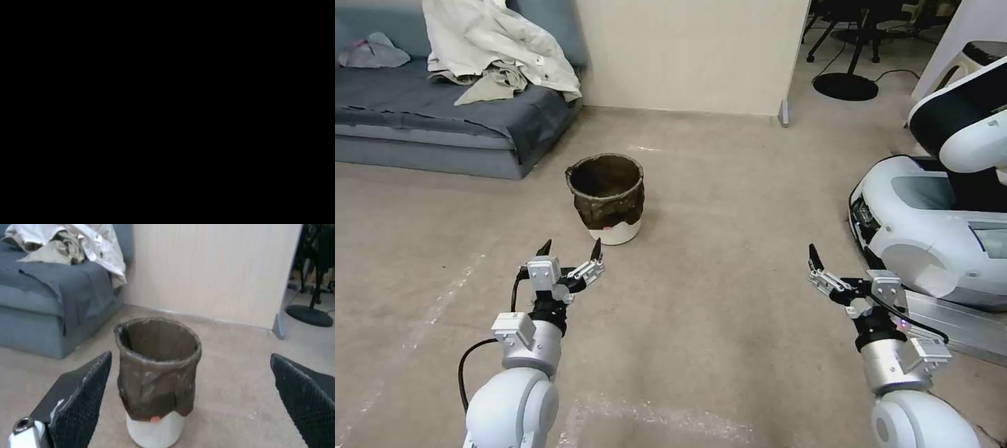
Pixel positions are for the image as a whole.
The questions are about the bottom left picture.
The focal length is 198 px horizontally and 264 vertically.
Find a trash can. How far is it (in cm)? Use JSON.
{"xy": [157, 381], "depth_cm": 48.2}
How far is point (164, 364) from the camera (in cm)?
46.4
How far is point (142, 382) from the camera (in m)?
0.487
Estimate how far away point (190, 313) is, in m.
1.487
